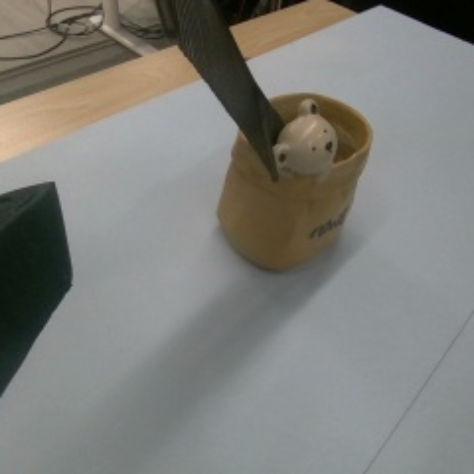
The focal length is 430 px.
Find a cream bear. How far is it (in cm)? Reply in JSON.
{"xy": [309, 143], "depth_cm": 19.0}
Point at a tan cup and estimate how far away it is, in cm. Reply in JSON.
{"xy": [281, 218], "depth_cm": 22.9}
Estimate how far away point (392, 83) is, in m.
0.44
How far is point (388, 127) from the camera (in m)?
0.39
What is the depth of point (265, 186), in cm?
22.1
